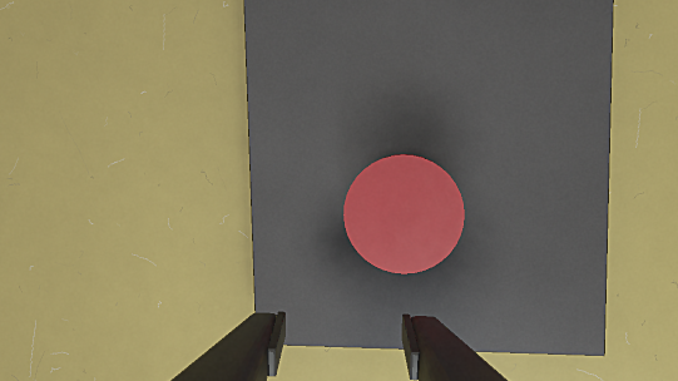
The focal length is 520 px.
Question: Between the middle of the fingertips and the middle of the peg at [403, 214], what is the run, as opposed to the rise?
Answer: around 3.0 cm

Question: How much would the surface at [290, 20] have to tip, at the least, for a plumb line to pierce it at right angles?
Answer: around 0°

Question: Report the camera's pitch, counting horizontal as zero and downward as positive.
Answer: around 81°

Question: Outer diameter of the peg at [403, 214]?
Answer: around 3.9 cm

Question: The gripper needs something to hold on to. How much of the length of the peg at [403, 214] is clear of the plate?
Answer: around 1.5 cm

